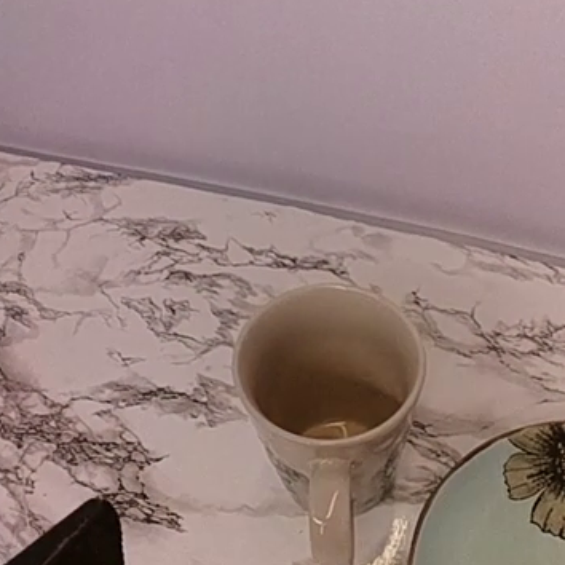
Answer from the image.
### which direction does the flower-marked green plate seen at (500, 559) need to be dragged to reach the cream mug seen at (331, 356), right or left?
Left

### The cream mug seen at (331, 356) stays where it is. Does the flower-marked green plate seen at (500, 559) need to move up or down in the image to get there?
Up

